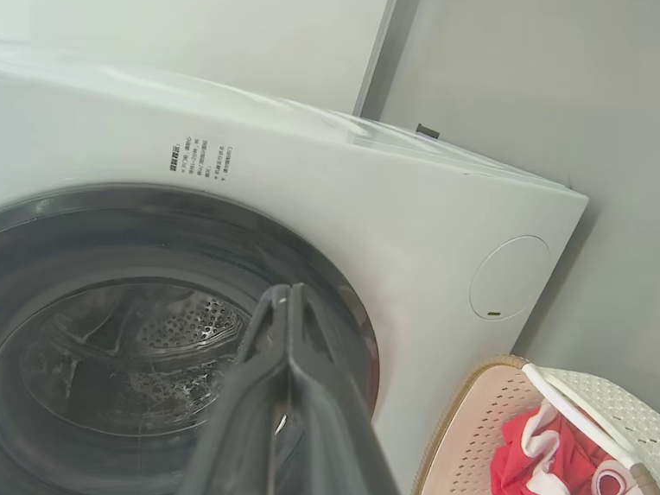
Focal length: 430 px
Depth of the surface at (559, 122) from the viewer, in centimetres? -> about 59.4 centimetres
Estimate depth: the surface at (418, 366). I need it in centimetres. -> about 51.3 centimetres
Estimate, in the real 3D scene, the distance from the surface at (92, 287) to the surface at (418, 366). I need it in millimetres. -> about 370 millimetres
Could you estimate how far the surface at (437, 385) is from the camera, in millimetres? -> about 536 millimetres
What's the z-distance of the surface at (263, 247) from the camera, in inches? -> about 15.3 inches
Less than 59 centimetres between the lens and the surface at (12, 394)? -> yes
